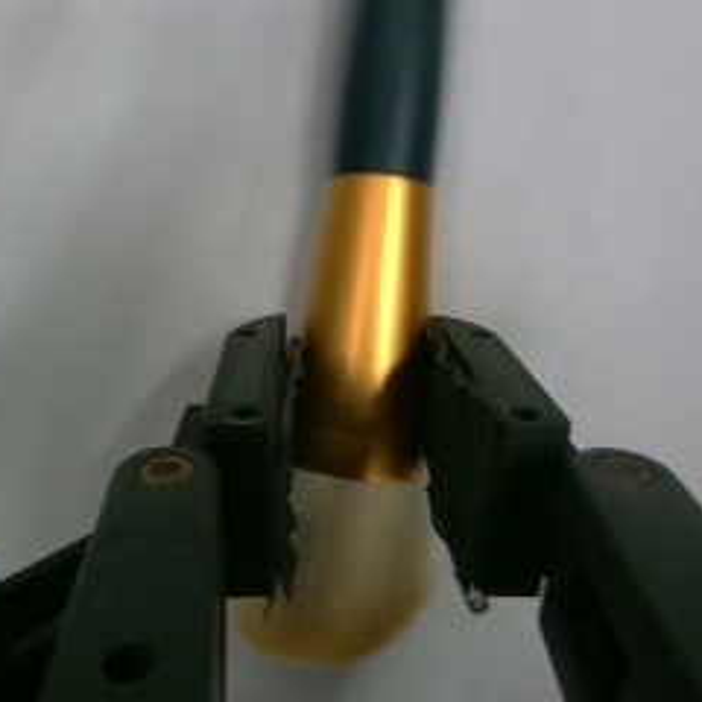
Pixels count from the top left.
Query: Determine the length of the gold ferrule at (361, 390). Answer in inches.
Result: 1.7 inches
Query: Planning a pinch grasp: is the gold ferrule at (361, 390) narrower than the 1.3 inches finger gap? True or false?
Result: true
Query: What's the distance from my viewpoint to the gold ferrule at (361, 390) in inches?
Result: 3.5 inches
